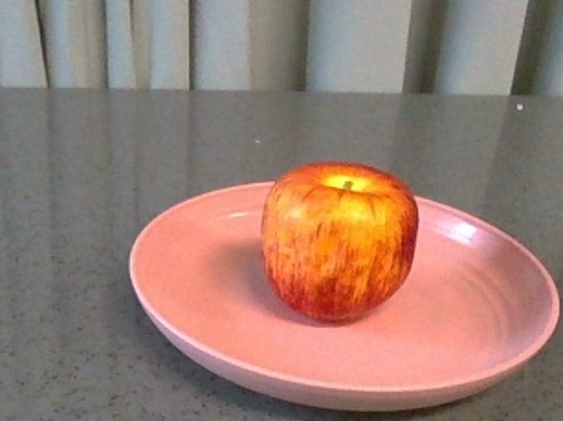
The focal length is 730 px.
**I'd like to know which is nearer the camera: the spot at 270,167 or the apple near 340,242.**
apple near 340,242

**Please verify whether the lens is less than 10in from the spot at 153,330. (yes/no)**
no

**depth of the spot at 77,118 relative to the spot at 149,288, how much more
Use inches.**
11.9

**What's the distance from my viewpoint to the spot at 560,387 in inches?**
12.5

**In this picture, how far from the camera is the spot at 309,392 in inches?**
10.5

